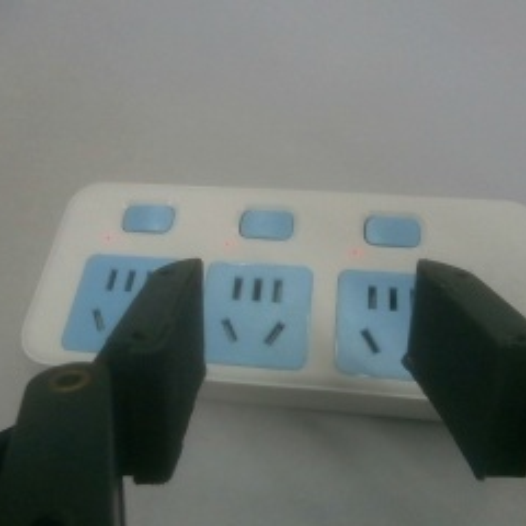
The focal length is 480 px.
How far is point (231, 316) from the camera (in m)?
0.147
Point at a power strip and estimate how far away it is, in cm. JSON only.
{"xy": [310, 255], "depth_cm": 15.6}
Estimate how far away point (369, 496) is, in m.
0.148
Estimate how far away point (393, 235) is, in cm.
15.8
